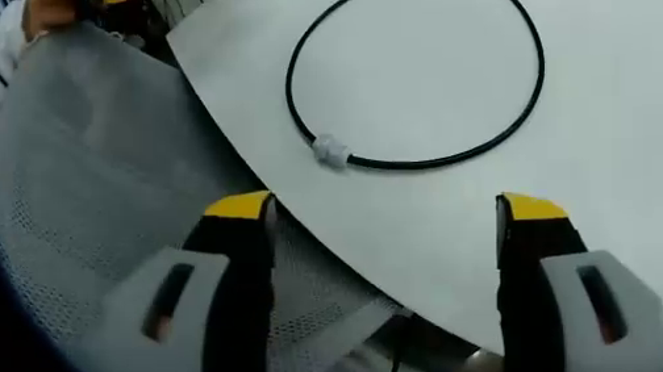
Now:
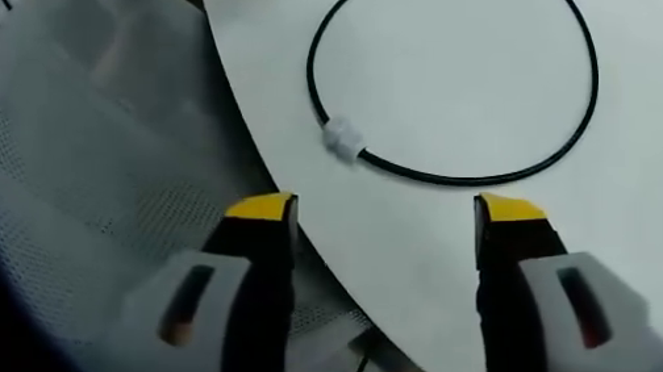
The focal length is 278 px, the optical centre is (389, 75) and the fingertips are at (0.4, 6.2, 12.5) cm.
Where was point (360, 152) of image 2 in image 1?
[348, 158]
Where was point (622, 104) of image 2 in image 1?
[569, 73]
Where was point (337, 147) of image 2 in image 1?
[328, 159]
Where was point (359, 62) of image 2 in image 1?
[332, 84]
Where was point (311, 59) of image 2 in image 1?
[288, 89]
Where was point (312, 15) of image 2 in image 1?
[281, 52]
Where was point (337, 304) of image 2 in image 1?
[361, 294]
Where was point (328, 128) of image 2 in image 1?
[316, 145]
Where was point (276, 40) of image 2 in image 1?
[254, 80]
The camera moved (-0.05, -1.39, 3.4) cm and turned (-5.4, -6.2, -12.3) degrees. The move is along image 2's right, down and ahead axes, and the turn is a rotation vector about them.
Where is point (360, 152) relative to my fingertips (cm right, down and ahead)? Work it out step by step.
In image 1: (348, 158)
Lens distortion: small
Without the rotation = (348, 158) rotated by (5.4, 6.2, 12.3) degrees = (365, 122)
Shift in y = 122 - 152 = -30 px
Pixels from centre = 122 - 75 = 47 px
Depth = (focal length * move down - pixels from centre * move ahead) / shift = (278 * (-1.39) - 47 * 3.4) / (-30) = (-386.42 - 159.8) / (-30) = -546.22 / (-30) = 18.2 cm
Right of the camera ~ -2.0 cm
Down from the camera ~ 5.2 cm
From the fingertips = (right, down, depth) - fingertips = (-2.0, 5.2, 18.2) - (0.4, 6.2, 12.5) = (-2.4, -1.0, 5.7) cm
Between the fingers? no
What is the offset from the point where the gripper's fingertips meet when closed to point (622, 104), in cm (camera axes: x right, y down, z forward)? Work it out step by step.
In image 1: (569, 73)
Lens distortion: too large to triangulate
Estimated depth ~ 18.7 cm
Right of the camera ~ 21.4 cm
Down from the camera ~ 2.7 cm
From the fingertips = (right, down, depth) - fingertips = (21.4, 2.7, 18.7) - (0.4, 6.2, 12.5) = (21.0, -3.5, 6.2) cm
Between the fingers? no
